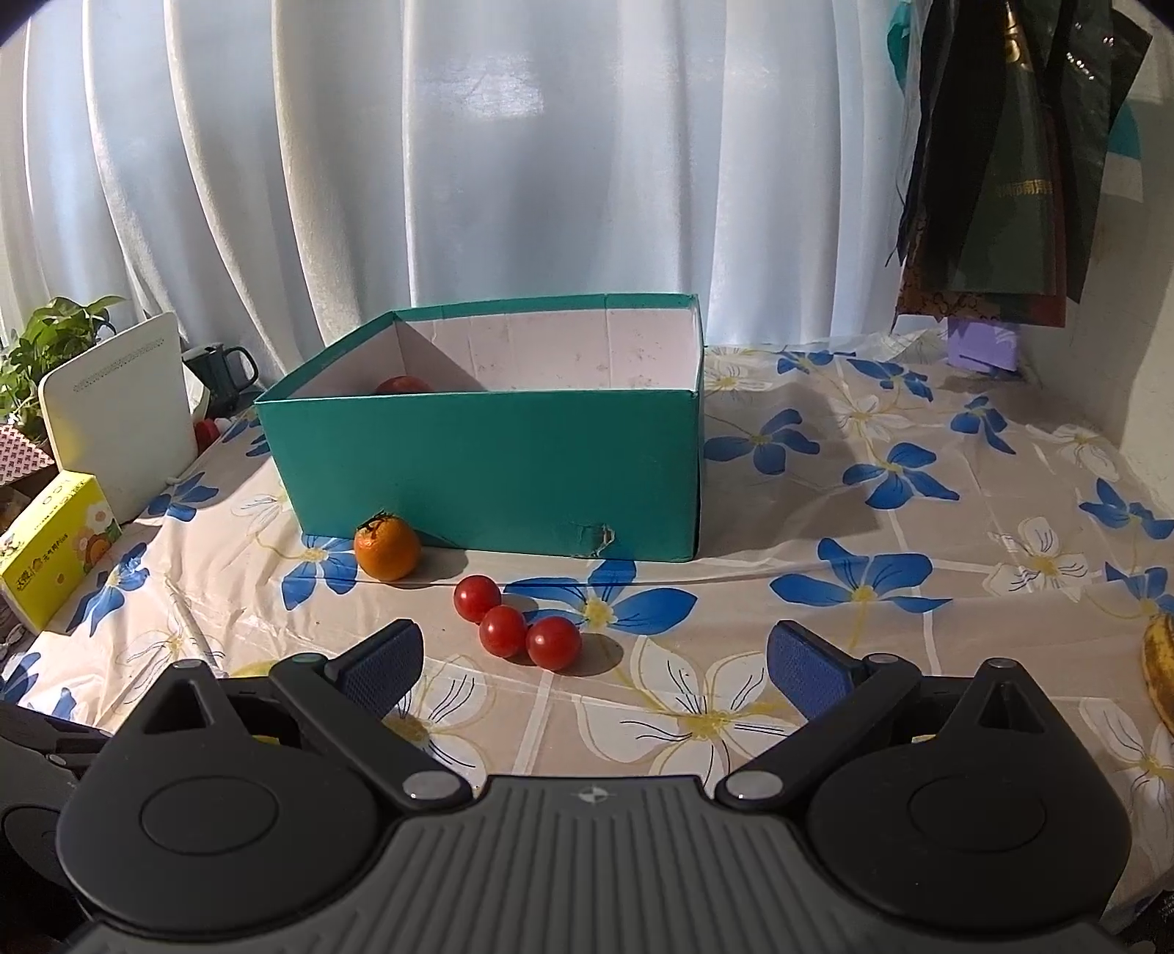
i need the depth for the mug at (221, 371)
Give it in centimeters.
58.9 cm
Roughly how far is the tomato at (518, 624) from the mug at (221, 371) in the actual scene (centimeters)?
60.5 cm
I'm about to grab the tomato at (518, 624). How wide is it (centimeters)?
2.4 cm
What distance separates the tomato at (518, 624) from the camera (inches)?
10.3 in
